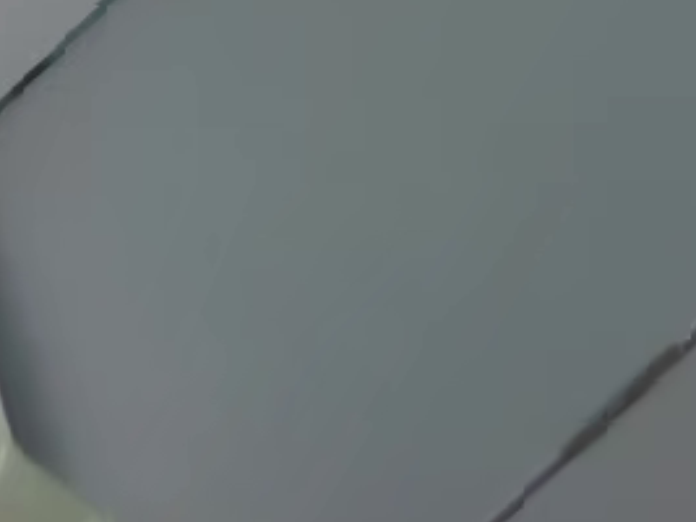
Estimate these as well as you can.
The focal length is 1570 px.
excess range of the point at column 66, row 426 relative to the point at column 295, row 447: 8.8 centimeters.
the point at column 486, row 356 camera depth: 51.2 centimeters.
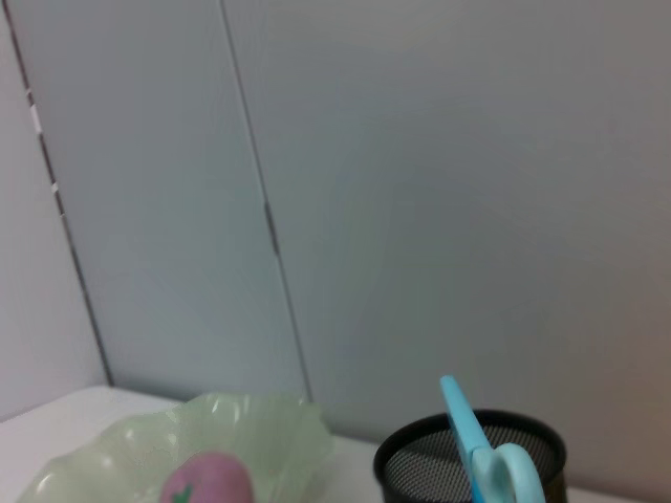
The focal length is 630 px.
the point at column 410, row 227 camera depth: 45.7 centimeters.
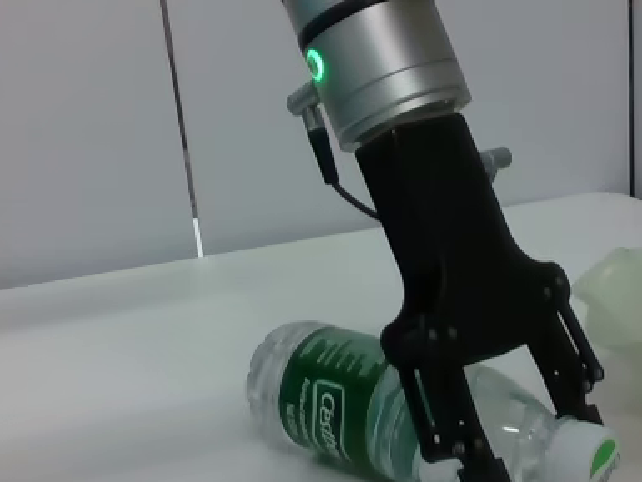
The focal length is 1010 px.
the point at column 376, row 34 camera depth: 36.1 centimeters.
